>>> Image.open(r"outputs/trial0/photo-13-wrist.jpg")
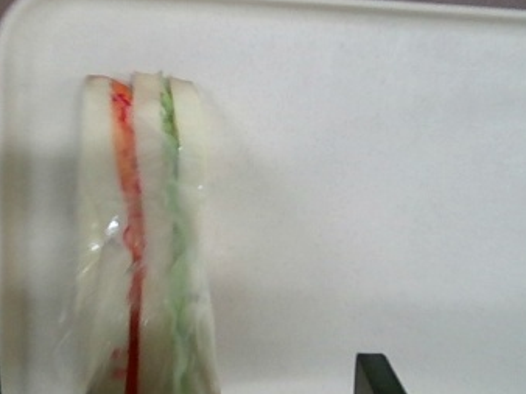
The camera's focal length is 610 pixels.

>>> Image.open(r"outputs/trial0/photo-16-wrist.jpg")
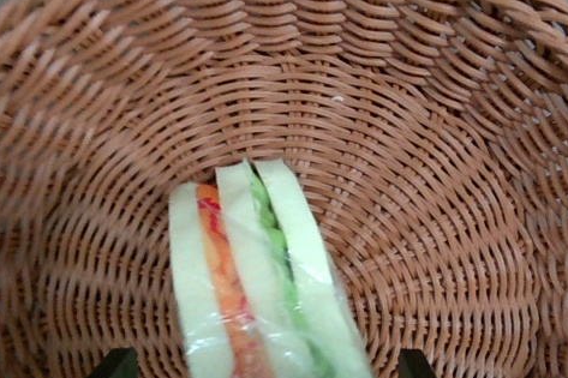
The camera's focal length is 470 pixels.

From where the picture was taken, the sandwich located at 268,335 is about 5 inches away.
